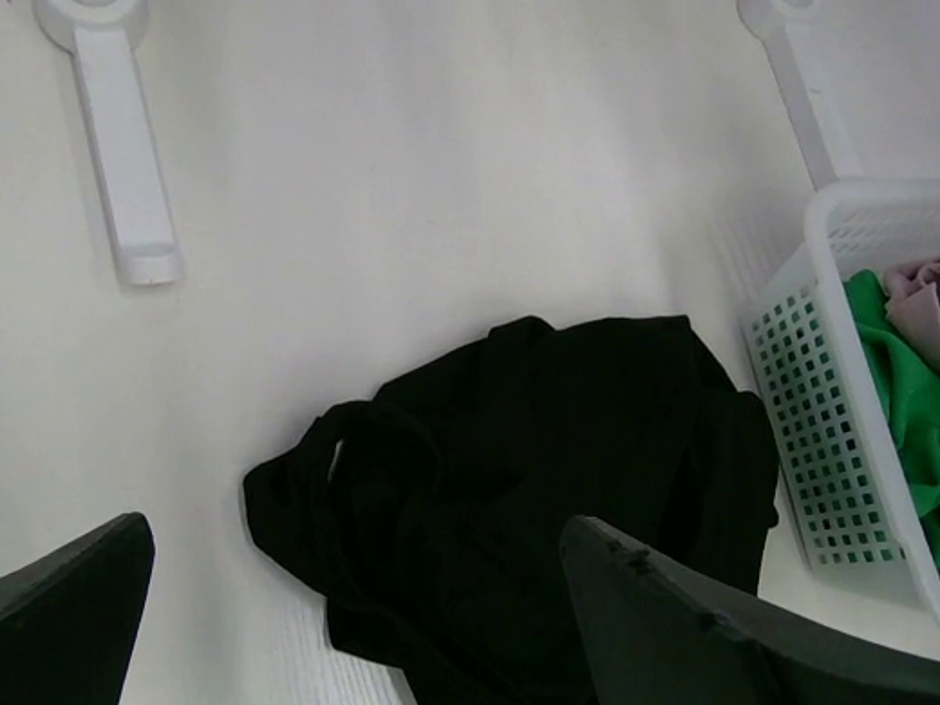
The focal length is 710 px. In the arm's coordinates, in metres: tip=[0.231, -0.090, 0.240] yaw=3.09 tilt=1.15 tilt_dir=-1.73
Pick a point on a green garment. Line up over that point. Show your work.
Green garment: at (913, 393)
Where the gripper would land: (255, 594)
Error right in the picture ≈ 0.346 m
Error up in the picture ≈ 0.112 m
Picture right, in the arm's axes = (cos(yaw), sin(yaw)) = (cos(3.09), sin(3.09)) = (-0.999, 0.052)
Picture up, in the arm's axes = (-sin(yaw), cos(yaw)) = (-0.052, -0.999)
Move = error right × picture right + error up × picture up = 0.346 × (-0.999, 0.052) + 0.112 × (-0.052, -0.999) = (-0.351, -0.094) m
Goal = tip + move = (0.231, -0.090) + (-0.351, -0.094) = (-0.120, -0.184) m
Length of the move = √((-0.351)² + (-0.094)²) = 0.363 m
Lined up before moving (within 0.02 m)? 0.363 ≥ 0.02, so no
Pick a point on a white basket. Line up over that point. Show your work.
White basket: at (857, 519)
Where the gripper would land: (255, 594)
Error right in the picture ≈ 0.336 m
Error up in the picture ≈ 0.047 m
Picture right, in the arm's axes = (cos(yaw), sin(yaw)) = (cos(3.09), sin(3.09)) = (-0.999, 0.052)
Picture up, in the arm's axes = (-sin(yaw), cos(yaw)) = (-0.052, -0.999)
Move = error right × picture right + error up × picture up = 0.336 × (-0.999, 0.052) + 0.047 × (-0.052, -0.999) = (-0.338, -0.029) m
Goal = tip + move = (0.231, -0.090) + (-0.338, -0.029) = (-0.107, -0.119) m
Length of the move = √((-0.338)² + (-0.029)²) = 0.339 m
Lined up before moving (within 0.02 m)? 0.339 ≥ 0.02, so no
